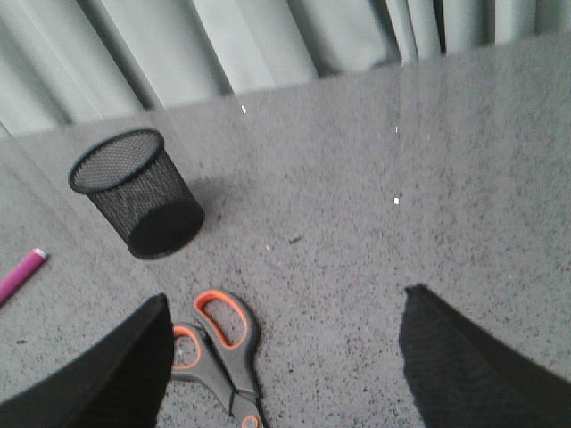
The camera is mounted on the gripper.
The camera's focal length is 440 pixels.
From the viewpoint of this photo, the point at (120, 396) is 0.080 metres away.
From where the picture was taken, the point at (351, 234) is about 0.374 metres away.
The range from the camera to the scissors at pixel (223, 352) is 0.312 metres.
